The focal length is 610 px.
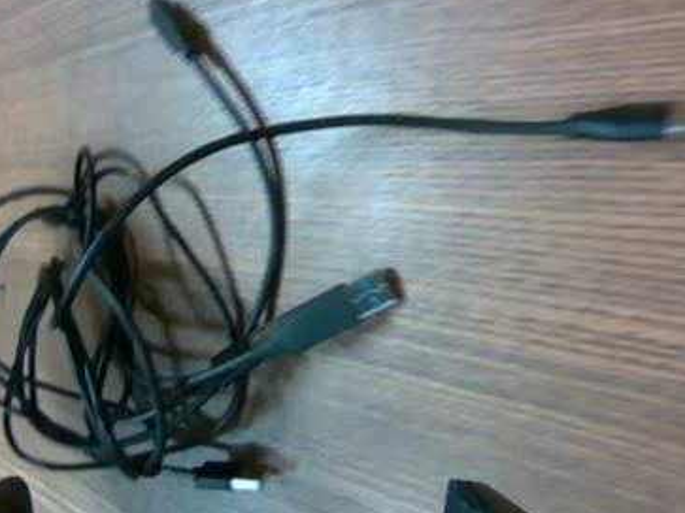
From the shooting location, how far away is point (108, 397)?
0.288 m

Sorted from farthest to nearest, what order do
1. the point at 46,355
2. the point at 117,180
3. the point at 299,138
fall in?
1. the point at 46,355
2. the point at 117,180
3. the point at 299,138

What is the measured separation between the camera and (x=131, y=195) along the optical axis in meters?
0.267

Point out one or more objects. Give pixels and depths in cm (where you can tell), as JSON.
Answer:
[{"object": "cables", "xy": [134, 336]}, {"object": "long straight lead", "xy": [631, 127], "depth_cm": 16.1}]

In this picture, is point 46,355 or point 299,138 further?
point 46,355

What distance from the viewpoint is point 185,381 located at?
23.4cm

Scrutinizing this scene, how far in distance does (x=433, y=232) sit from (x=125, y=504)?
8.34 inches

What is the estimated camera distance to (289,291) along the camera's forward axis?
0.224m

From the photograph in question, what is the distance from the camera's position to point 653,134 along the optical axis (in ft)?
0.526

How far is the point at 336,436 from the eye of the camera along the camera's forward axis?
0.218m

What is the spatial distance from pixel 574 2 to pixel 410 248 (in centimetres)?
7.8

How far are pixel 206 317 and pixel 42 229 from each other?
0.127 metres

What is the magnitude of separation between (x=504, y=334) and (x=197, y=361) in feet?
0.424

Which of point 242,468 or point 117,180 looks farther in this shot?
point 117,180

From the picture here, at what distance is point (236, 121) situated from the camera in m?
0.231

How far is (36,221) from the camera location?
307mm

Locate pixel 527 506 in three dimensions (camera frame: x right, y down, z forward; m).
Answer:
(0.053, 0.073, 0.185)

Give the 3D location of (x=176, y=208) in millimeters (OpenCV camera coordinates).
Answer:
(-70, -20, 252)
